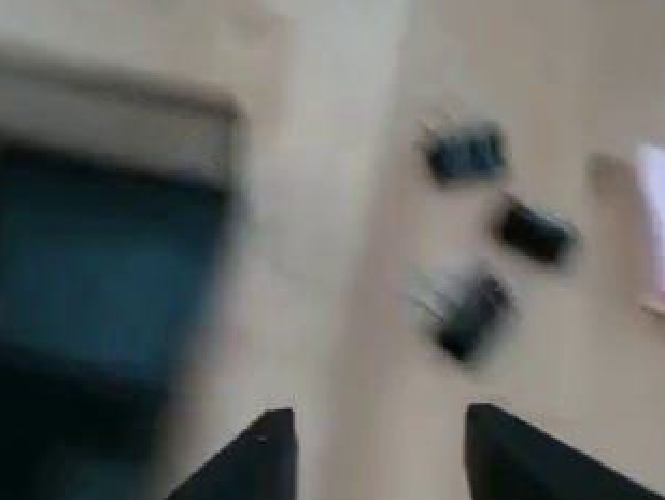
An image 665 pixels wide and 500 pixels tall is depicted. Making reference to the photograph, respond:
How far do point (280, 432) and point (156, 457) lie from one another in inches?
5.43

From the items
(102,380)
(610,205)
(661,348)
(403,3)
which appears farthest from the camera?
(403,3)

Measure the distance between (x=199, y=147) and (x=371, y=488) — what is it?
13.9 cm

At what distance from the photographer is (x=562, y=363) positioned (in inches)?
10.08

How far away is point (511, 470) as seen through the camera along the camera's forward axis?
0.084m

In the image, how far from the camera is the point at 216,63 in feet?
1.023

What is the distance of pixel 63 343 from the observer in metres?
0.231

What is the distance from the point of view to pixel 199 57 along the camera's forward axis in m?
0.313

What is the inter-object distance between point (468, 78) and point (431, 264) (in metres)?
0.104

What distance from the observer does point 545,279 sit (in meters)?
0.275

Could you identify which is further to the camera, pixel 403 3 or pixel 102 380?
pixel 403 3

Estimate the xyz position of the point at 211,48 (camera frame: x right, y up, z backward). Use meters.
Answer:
(-0.054, 0.089, -0.316)

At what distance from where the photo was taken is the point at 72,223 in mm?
256

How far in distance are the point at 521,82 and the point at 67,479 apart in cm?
25.7

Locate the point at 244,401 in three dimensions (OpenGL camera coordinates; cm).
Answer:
(-3.0, -5.1, -23.1)

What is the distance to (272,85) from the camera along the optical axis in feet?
1.016

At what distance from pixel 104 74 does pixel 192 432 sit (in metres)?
0.163

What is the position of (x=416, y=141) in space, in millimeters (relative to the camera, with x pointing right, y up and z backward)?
(36, 46, -304)

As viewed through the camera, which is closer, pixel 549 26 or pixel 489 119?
pixel 489 119

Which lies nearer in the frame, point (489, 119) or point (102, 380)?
point (102, 380)

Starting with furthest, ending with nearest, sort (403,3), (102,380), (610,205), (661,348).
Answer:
(403,3) → (610,205) → (661,348) → (102,380)

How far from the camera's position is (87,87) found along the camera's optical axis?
0.851 feet

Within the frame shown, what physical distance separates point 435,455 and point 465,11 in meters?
0.225
